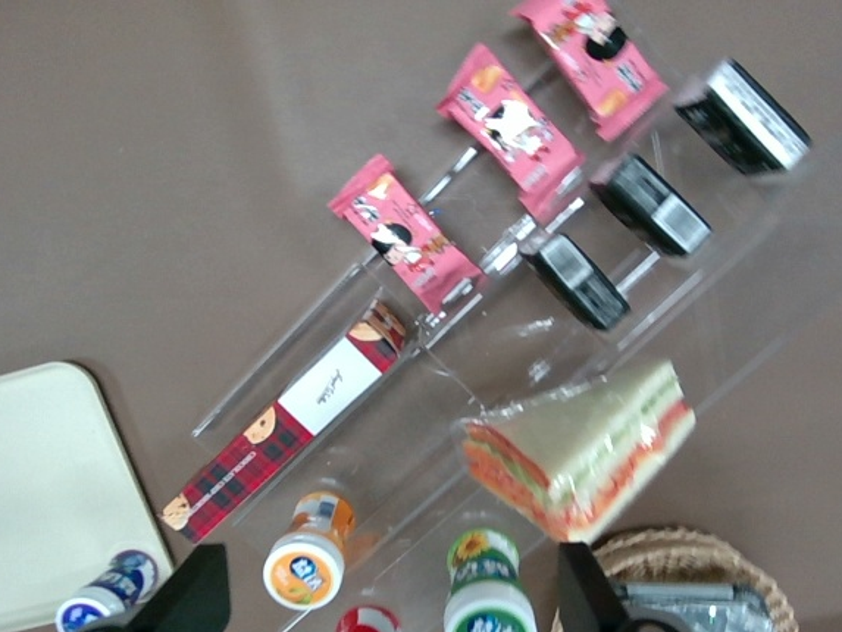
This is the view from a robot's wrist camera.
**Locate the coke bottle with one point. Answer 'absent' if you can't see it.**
absent

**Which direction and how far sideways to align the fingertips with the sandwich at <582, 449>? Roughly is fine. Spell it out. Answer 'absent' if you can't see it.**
Right nine centimetres

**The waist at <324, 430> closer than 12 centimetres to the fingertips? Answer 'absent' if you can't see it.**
absent

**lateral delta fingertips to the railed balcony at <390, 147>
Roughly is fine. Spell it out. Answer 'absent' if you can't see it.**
absent

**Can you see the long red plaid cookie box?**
Yes

